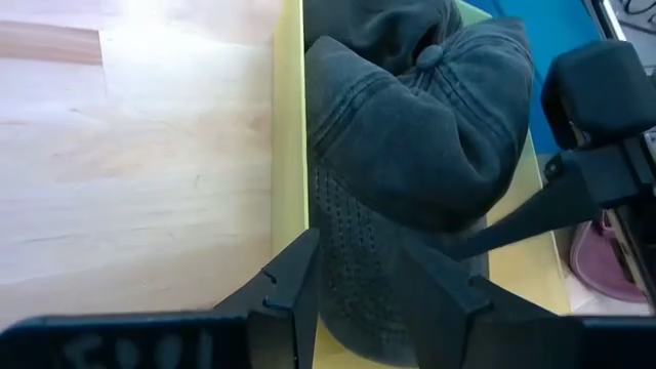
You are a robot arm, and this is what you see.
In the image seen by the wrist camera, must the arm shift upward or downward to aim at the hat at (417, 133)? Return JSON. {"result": "up"}
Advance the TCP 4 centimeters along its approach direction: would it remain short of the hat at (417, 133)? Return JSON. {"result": true}
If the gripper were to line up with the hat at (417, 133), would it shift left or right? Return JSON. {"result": "right"}
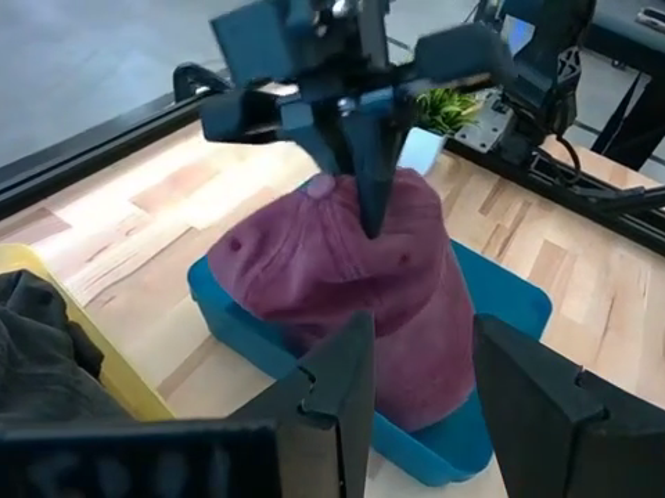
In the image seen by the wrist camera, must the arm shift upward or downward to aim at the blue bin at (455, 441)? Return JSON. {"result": "down"}
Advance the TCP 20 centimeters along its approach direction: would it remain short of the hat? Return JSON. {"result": false}
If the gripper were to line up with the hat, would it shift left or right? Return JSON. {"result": "left"}
